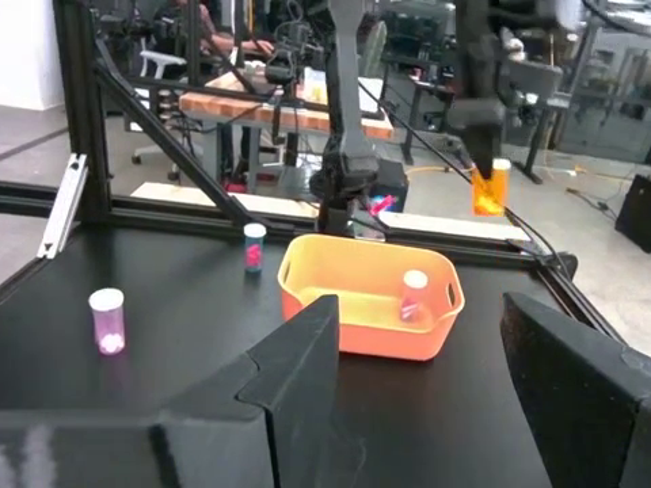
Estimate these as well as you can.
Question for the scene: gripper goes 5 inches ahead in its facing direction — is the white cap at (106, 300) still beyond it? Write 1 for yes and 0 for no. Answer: 1
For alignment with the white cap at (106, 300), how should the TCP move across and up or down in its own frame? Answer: Move 10.8 inches left and 5.5 inches down.
